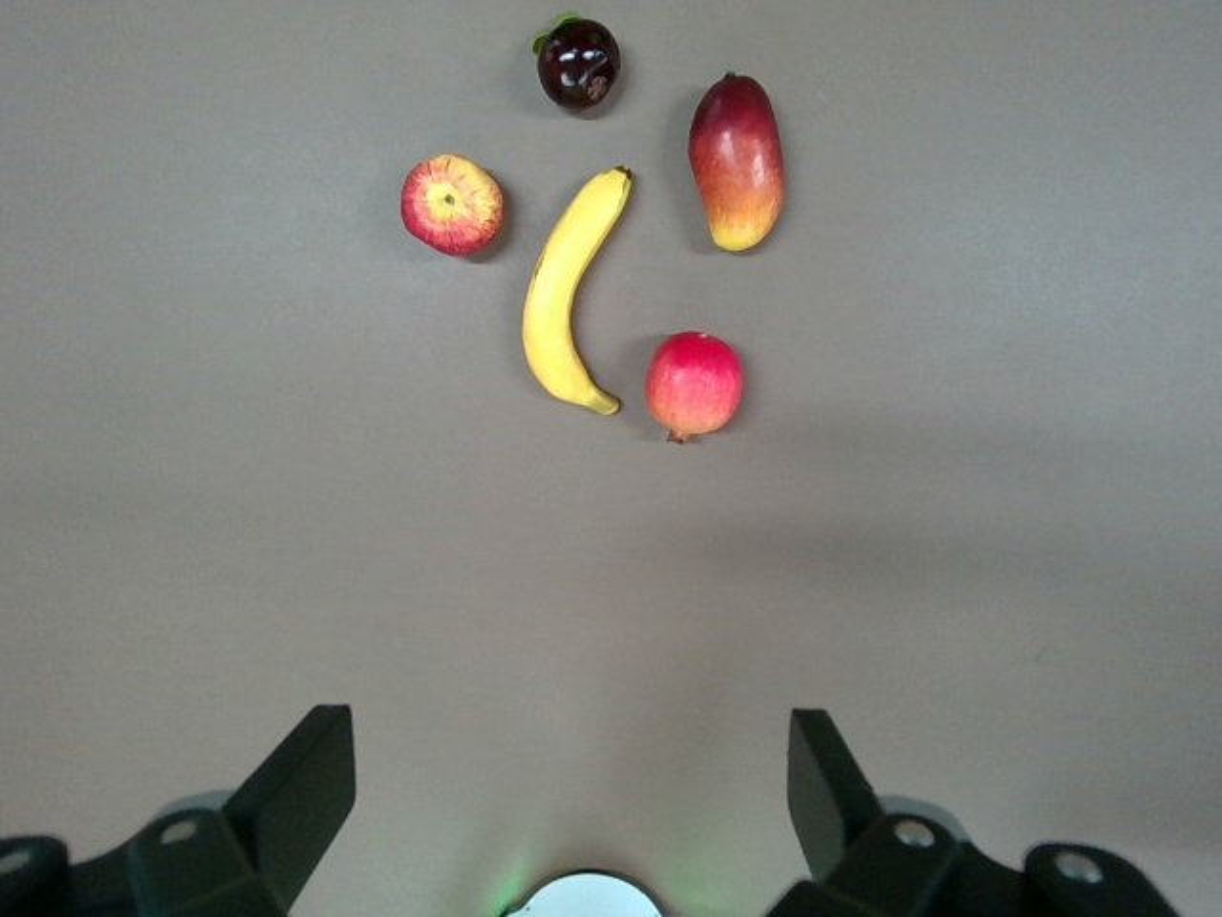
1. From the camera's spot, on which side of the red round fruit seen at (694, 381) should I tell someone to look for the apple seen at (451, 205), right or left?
left
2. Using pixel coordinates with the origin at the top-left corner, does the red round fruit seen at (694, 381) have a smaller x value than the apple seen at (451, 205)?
no
